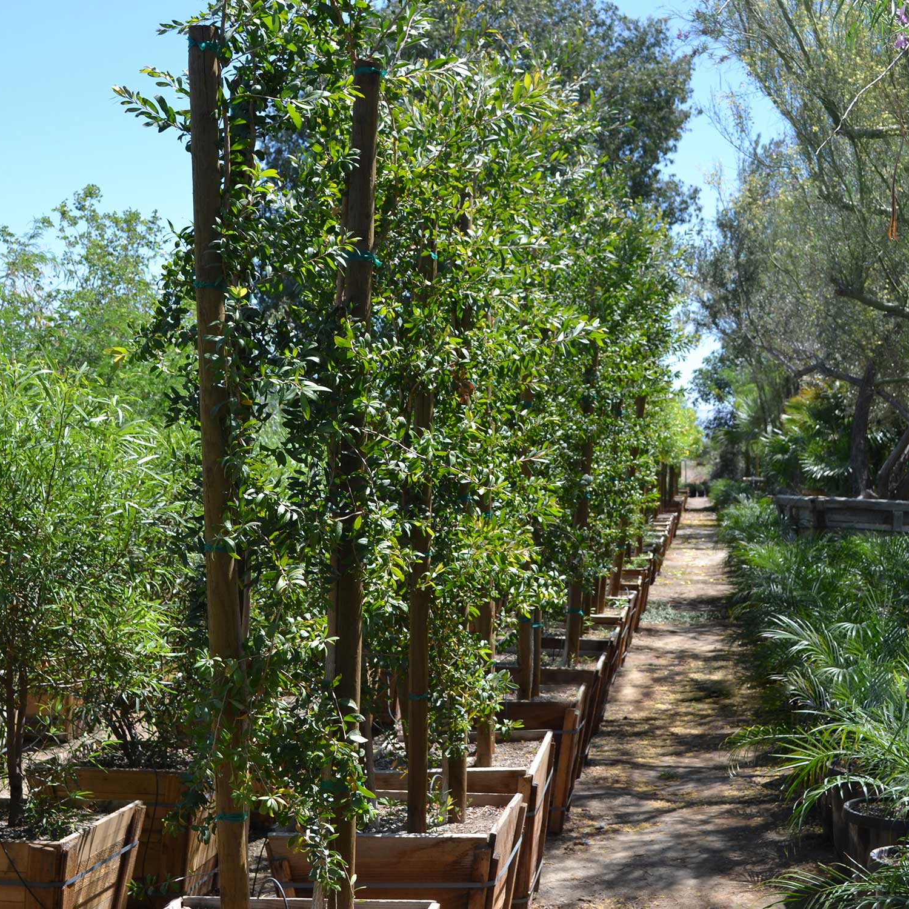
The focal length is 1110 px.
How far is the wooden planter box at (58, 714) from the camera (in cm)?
466.4
